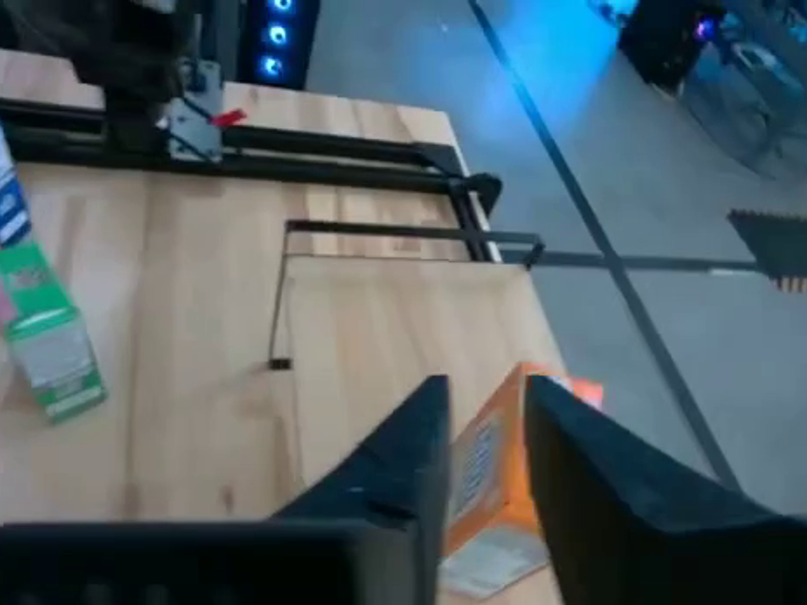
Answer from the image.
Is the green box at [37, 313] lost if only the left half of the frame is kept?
No
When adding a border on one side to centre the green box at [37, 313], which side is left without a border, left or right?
Right
